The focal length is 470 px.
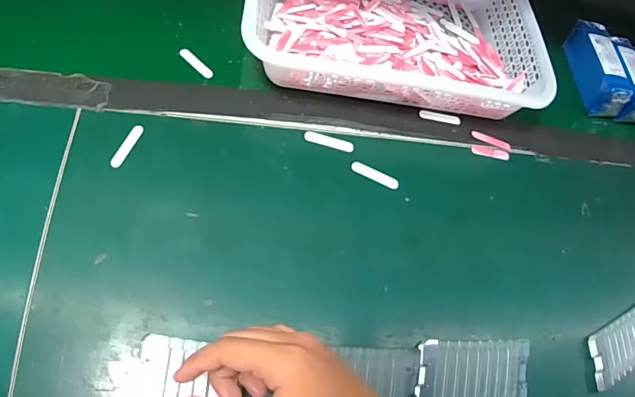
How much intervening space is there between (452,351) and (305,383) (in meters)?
0.210

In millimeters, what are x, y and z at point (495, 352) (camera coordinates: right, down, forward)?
(180, 152, 424)

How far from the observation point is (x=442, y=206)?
481 mm

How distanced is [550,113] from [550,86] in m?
0.147

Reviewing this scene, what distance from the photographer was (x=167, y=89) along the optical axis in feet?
1.556

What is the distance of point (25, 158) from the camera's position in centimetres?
41.1

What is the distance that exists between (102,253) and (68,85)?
0.200 metres

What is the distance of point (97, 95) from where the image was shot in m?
0.453

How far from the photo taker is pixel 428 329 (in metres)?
0.432

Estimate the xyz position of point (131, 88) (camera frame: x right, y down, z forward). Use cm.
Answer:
(-19.7, -11.6, 46.5)

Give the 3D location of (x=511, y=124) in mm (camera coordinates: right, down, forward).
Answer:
(247, -82, 552)

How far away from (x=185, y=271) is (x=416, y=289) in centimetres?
21.8

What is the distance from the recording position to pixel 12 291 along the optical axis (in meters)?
0.361

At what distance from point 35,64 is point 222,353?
1.361 ft

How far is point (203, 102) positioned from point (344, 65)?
15.2 centimetres

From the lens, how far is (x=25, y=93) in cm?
43.9

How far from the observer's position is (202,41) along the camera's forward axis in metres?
0.515

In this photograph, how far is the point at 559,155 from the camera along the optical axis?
0.544 meters
